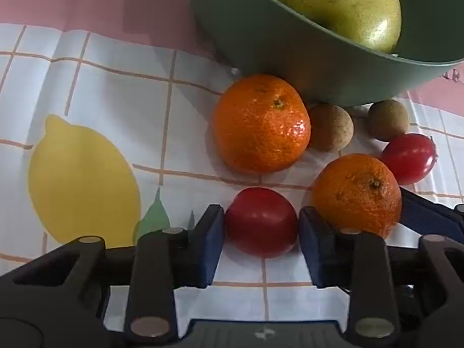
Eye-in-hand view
Q1. Which side, left or right, should the arm veer to deliberately nudge the red tomato at pixel x=410, y=156? Return JSON.
A1. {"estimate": "right"}

Q2. Which piece, right or left, would the orange fruit at pixel x=260, y=122 land in if the picture were sliced top to bottom at a point between the red tomato at pixel x=410, y=156 and the orange fruit at pixel x=260, y=122? Return JSON.
A2. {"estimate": "left"}

